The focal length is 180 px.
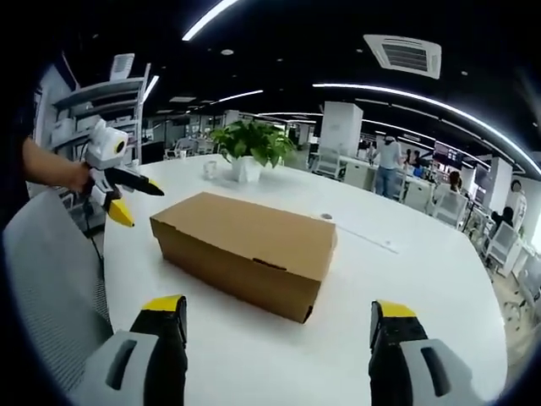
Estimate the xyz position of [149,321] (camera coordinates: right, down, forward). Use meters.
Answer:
(-0.067, 0.054, 0.063)

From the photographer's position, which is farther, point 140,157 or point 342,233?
point 140,157

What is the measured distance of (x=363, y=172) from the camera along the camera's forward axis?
113.93 inches

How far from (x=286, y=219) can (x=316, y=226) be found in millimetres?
51

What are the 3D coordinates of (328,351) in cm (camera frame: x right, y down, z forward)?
(6.3, 17.1, 17.5)

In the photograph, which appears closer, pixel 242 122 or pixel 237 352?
pixel 237 352

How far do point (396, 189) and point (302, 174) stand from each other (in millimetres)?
2121

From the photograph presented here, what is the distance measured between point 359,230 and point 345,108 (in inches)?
212.46

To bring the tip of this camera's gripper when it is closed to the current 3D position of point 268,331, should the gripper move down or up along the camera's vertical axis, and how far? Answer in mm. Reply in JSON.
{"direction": "down", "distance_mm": 95}

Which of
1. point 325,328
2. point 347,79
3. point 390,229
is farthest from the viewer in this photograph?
point 347,79

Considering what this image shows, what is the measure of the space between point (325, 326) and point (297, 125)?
20.203 ft

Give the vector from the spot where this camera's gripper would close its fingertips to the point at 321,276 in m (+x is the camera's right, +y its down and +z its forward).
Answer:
(0.035, 0.008, 0.054)

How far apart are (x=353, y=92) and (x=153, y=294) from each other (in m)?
5.57

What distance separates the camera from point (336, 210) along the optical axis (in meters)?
0.62

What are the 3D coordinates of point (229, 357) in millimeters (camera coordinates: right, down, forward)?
(-58, 166, 157)

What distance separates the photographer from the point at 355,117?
4474mm

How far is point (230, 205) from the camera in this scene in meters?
0.33

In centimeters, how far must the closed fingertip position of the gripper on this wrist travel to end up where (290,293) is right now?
8.0

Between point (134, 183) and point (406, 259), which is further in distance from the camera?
point (406, 259)

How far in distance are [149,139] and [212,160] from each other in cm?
554.2

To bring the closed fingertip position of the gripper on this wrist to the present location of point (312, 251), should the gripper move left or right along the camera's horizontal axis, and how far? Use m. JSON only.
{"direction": "right", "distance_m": 0.032}

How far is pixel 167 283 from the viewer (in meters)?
0.24

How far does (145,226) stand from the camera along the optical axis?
386 mm

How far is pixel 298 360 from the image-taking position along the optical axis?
16.3 cm

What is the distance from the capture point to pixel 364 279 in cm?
30.5

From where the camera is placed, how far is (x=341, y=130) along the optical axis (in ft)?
15.22

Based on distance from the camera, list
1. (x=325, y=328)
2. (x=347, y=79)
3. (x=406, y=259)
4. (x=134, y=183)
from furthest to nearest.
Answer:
(x=347, y=79) > (x=406, y=259) > (x=134, y=183) > (x=325, y=328)
